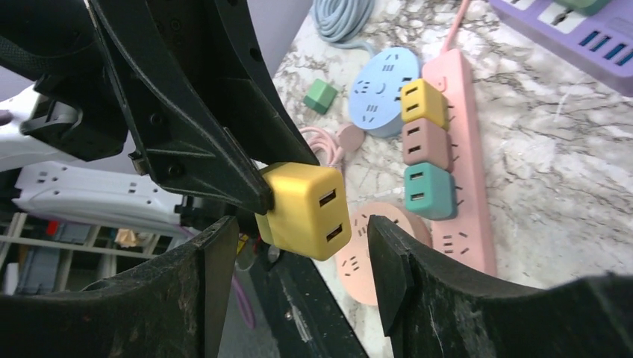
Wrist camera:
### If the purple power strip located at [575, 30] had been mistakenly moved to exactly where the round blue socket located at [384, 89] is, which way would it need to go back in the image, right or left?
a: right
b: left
a

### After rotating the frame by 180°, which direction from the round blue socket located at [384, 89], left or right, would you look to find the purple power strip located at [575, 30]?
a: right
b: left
b

